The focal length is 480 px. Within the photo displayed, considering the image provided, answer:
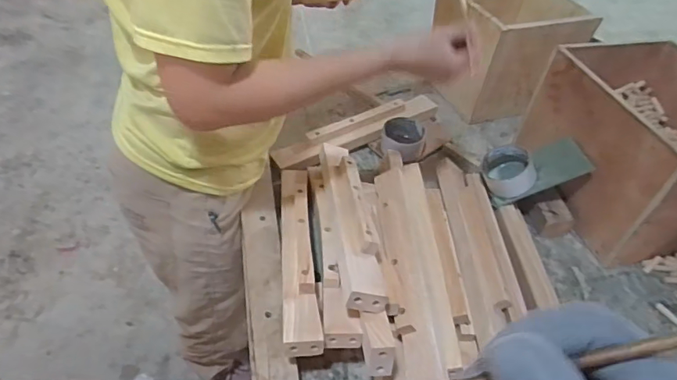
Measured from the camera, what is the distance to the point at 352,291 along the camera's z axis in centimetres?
55.7

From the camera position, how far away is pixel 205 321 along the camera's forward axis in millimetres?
1009

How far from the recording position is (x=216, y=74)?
0.532 metres

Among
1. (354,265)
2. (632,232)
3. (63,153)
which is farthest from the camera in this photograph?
(63,153)

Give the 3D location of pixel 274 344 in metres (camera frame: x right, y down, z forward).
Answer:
(-0.083, 0.201, 0.621)

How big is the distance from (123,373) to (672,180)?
1449mm

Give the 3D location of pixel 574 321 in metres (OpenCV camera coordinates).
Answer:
(0.082, 0.046, 0.168)

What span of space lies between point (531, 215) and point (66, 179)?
68.28 inches

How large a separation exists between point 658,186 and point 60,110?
2291mm

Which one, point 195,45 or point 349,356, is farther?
point 349,356

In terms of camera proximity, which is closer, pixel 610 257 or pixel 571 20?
pixel 610 257

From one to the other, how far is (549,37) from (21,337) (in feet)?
5.516

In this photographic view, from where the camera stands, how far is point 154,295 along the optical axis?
1.614 m

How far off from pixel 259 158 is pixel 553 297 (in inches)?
19.80

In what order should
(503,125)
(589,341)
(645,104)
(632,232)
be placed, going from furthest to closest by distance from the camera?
(503,125) → (645,104) → (632,232) → (589,341)

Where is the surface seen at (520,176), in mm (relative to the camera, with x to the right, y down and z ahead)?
(308, -22, 822)

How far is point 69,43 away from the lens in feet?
8.173

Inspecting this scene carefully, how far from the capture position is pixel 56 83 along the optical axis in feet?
7.522

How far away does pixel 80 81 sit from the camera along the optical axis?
86.98 inches

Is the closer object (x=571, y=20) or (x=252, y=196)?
(x=252, y=196)

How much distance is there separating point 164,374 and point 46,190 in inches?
36.25

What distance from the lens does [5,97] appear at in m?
2.295

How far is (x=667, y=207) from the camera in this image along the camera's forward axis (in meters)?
0.721
